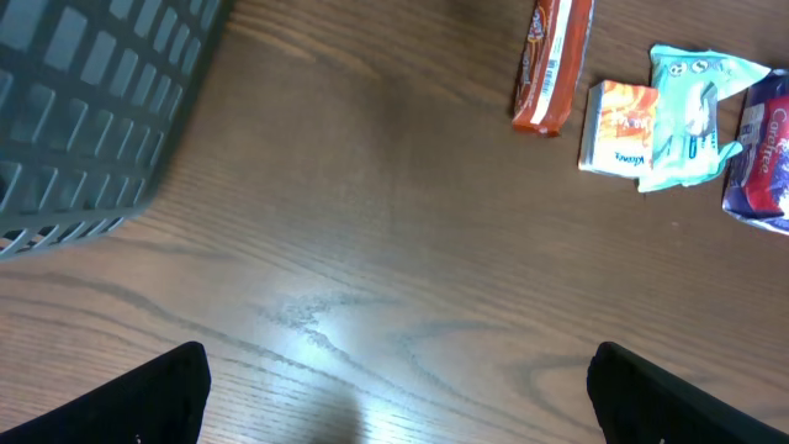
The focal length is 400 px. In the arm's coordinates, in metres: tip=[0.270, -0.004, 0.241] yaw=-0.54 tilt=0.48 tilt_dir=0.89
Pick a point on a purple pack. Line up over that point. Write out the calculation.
Purple pack: at (757, 190)
Spot straight below the gripper: (375, 266)
Gap right in the image ~ 0.311 m
Gap up in the image ~ 0.066 m
Image right, in the arm's axes = (cos(yaw), sin(yaw)) = (cos(-0.54), sin(-0.54)) = (0.858, -0.514)
Image up, in the arm's axes = (-sin(yaw), cos(yaw)) = (0.514, 0.858)
Move = gap right * image right + gap up * image up = 0.311 * (0.858, -0.514) + 0.066 * (0.514, 0.858) = (0.301, -0.103) m
New position = tip + move = (0.270, -0.004) + (0.301, -0.103) = (0.571, -0.107) m
Length of the move = sqrt(0.301**2 + (-0.103)**2) = 0.318 m
Already lined up (within 0.02 m)? 0.318 >= 0.02, so no
